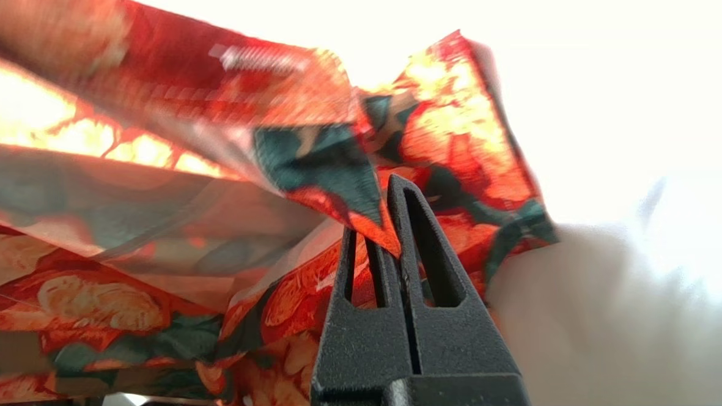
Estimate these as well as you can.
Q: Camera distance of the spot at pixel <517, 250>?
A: Looks like 9.7 in.
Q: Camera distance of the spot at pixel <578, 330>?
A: Looks like 9.2 in.
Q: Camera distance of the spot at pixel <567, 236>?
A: Looks like 9.2 in.
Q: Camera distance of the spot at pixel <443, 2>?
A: Looks like 10.6 in.
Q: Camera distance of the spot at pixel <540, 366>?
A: Looks like 9.5 in.
